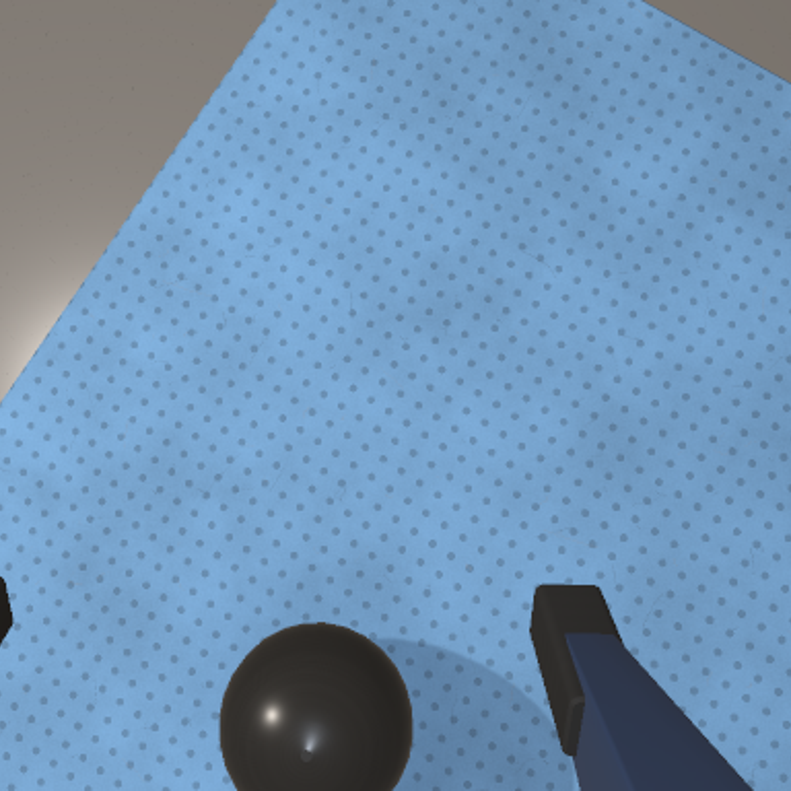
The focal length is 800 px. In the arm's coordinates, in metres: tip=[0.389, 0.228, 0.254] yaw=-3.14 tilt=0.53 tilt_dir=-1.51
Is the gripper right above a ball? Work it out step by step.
Ball: pixel (316, 713)
Where the gripper would land: (338, 532)
Offset right in the picture ≈ -0.002 m
Offset up in the picture ≈ -0.051 m
Picture right, in the arm's axes = (cos(yaw), sin(yaw)) = (cos(-3.14), sin(-3.14)) = (-1.000, -0.002)
Picture up, in the arm's axes = (-sin(yaw), cos(yaw)) = (0.002, -1.000)
Move = offset right × picture right + offset up × picture up = -0.002 × (-1.000, -0.002) + (-0.051) × (0.002, -1.000) = (0.002, 0.051) m
Goal = tip + move = (0.389, 0.228) + (0.002, 0.051) = (0.391, 0.279) m
Length of the move = √(0.002² + 0.051²) = 0.051 m
Lined up (within 0.02 m)? 0.051 ≥ 0.02, so no
